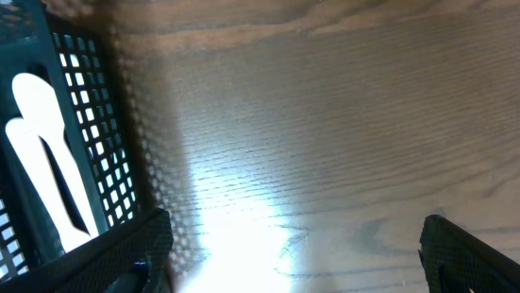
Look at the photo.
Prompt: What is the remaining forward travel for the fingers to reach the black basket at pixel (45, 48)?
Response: 10.2 cm.

